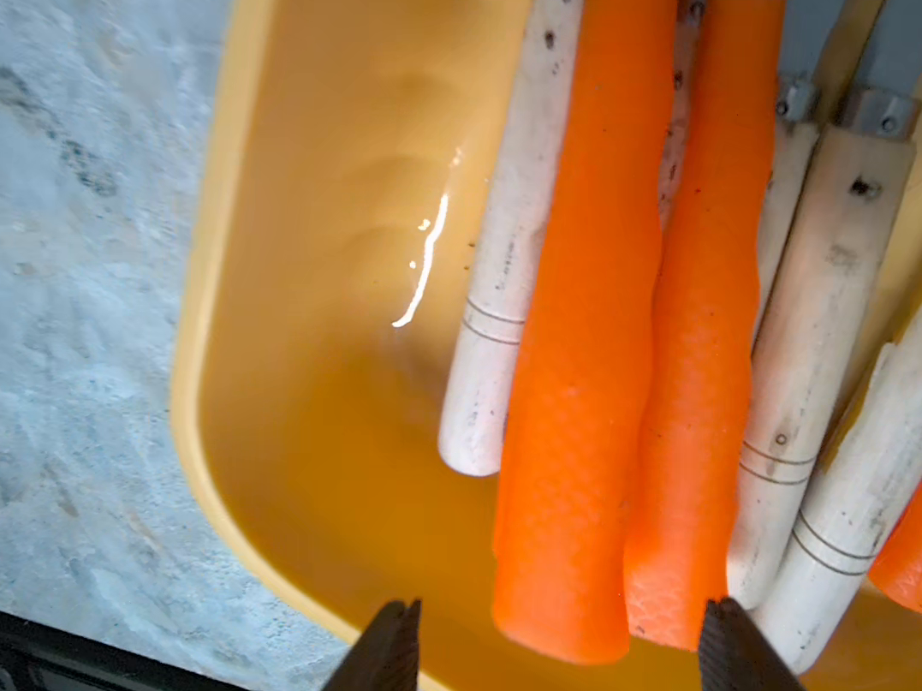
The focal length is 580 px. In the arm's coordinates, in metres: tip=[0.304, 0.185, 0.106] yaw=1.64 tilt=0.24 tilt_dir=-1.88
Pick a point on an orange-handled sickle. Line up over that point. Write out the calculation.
Orange-handled sickle: at (684, 507)
Going straight down, the gripper lands at: (586, 493)
Gap right in the picture: about 0.021 m
Gap up in the picture: about -0.012 m
Picture right, in the arm's axes = (cos(yaw), sin(yaw)) = (cos(1.64), sin(1.64)) = (-0.069, 0.998)
Picture up, in the arm's axes = (-sin(yaw), cos(yaw)) = (-0.998, -0.069)
Move = gap right * picture right + gap up * picture up = 0.021 * (-0.069, 0.998) + (-0.012) * (-0.998, -0.069) = (0.011, 0.022) m
Target = tip + move = (0.304, 0.185) + (0.011, 0.022) = (0.315, 0.207) m
Distance to move = sqrt(0.011^2 + 0.022^2) = 0.025 m
Already lined up (within 0.02 m)? 0.025 >= 0.02, so no
